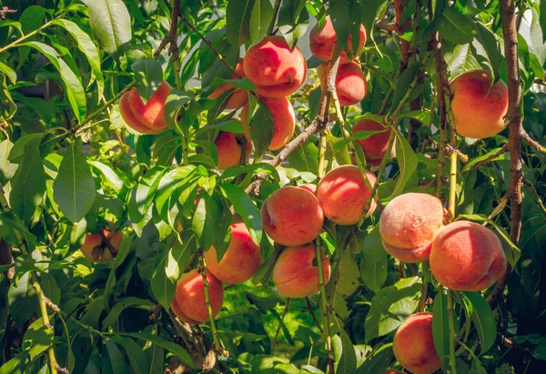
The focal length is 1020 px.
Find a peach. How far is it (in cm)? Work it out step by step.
Pixel: (467, 257)
Edges: (432, 247), (505, 267)
Size in pixels = √((505 − 432)² + (267 − 247)²) = 76 px
True size ≈ 7.4 cm
Depth = focal length × true size / size in pixels = 1020 × 7.4 / 76 = 99.3 cm
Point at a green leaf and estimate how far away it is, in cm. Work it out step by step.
Pixel: (74, 186)
Edges: (73, 144), (75, 221)
Size in pixels = √((75 − 73)² + (221 − 144)²) = 77 px
True size ≈ 8.5 cm
Depth = focal length × true size / size in pixels = 1020 × 8.5 / 77 = 112.6 cm
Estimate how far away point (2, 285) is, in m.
1.441
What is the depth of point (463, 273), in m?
1.002
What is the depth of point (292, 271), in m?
1.141
